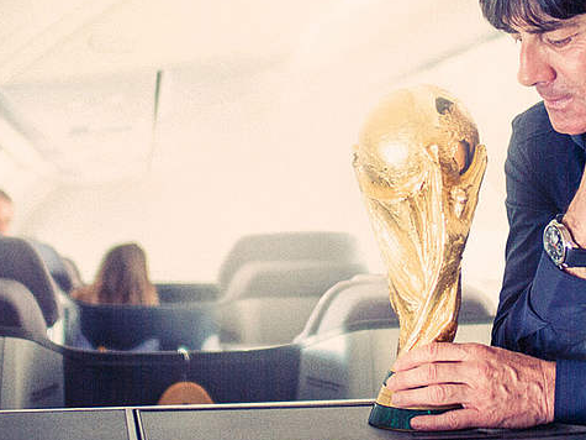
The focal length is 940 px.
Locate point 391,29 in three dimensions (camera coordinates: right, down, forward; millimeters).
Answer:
(778, -1493, 7285)

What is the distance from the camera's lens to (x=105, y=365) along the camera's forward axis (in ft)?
12.3

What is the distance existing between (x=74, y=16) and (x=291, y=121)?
810cm

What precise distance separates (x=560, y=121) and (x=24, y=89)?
598cm

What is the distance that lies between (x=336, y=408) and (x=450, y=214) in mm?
357

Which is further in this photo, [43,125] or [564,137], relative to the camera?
[43,125]

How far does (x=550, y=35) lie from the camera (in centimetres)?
127

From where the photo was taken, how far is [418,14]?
684cm

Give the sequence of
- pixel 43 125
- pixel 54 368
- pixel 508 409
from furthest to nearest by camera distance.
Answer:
pixel 43 125 > pixel 54 368 > pixel 508 409

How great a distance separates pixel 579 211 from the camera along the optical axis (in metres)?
1.18

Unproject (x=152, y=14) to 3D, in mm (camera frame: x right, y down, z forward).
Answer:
(-743, -1095, 5001)

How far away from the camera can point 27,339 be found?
316cm

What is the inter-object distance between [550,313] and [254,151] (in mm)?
13134

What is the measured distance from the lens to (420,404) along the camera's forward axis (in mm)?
1132

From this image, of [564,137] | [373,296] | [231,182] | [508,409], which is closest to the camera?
[508,409]

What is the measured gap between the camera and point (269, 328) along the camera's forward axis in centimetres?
680

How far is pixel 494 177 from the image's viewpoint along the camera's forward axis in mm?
8689

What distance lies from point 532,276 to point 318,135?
1230 centimetres

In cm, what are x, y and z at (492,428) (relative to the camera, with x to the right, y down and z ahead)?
(24, 25, 114)

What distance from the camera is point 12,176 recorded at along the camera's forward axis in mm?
11814

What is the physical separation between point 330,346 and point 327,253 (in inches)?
215

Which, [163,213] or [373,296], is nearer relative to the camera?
[373,296]

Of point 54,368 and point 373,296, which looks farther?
point 54,368
